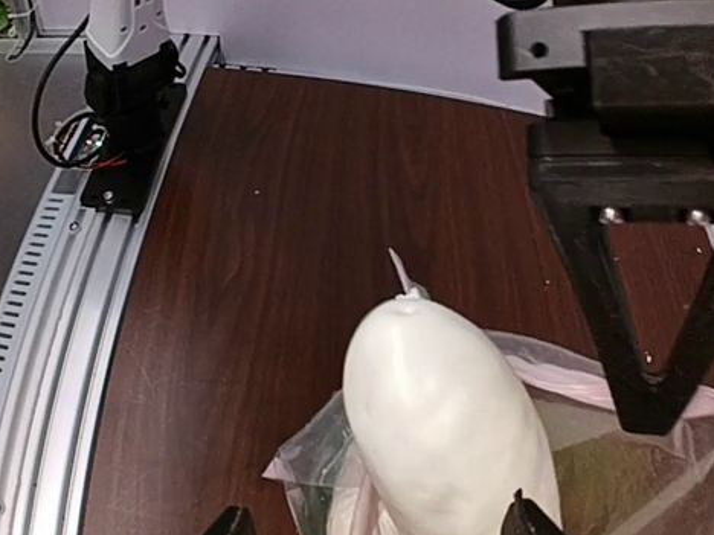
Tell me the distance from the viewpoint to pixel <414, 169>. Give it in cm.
about 57.1 cm
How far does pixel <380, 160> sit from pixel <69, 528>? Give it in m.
about 0.477 m
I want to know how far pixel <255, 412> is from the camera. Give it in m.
about 0.403 m
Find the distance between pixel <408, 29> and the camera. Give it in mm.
about 630 mm
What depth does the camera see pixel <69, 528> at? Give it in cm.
about 32.4 cm
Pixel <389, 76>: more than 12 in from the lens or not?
yes
